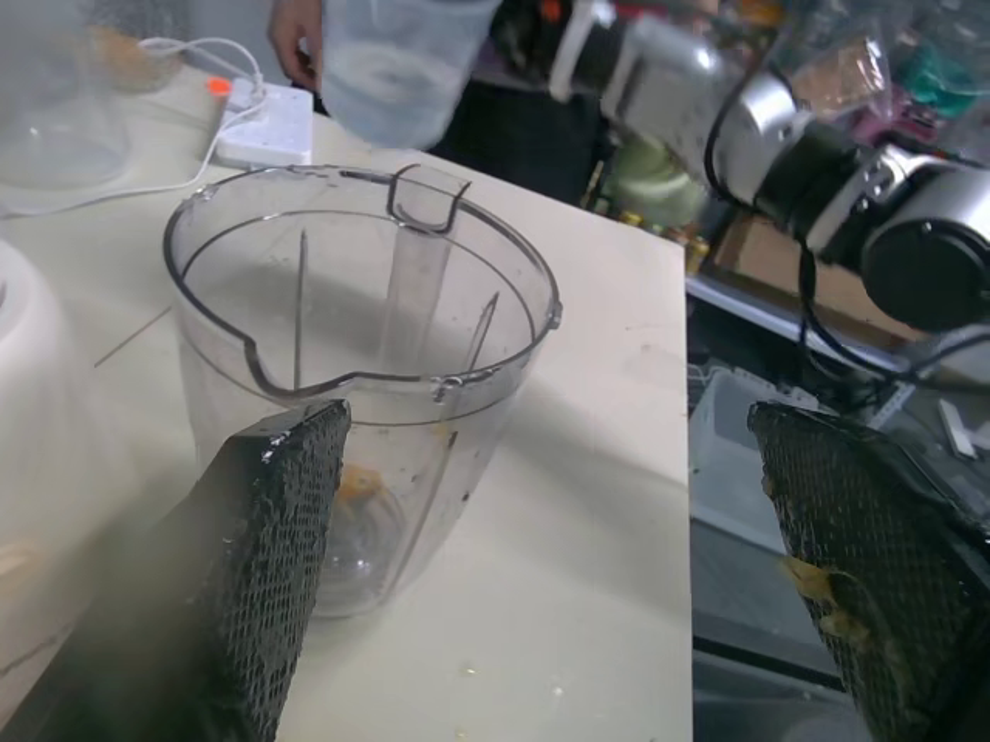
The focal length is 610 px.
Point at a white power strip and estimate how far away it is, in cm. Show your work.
Position in the image: (273, 138)
Endpoints: (222, 119), (310, 134)
Apparent size = √((310 − 222)² + (134 − 119)²) = 89 px
True size ≈ 8.5 cm
Distance = focal length × true size / apparent size = 610 × 8.5 / 89 = 58.3 cm
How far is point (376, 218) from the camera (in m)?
0.262
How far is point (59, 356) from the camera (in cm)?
20.1
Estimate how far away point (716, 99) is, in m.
0.321
